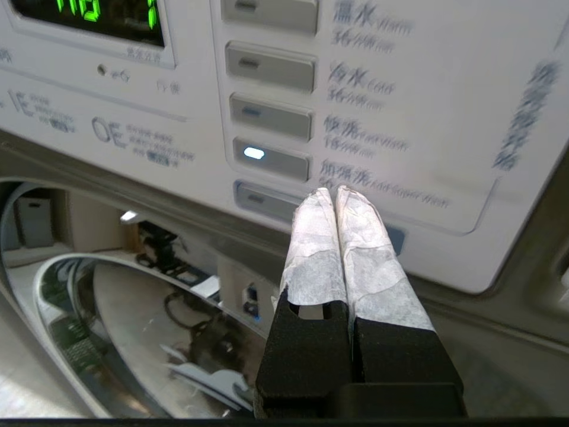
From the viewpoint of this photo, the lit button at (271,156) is 16.1 centimetres away.
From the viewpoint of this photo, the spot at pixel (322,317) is 8.7 centimetres away.
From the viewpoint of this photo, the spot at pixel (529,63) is 10.3 centimetres away.
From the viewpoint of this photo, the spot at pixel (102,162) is 21.5 centimetres away.
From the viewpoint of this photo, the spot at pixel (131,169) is 20.6 centimetres away.
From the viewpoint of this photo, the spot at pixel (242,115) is 15.5 centimetres away.
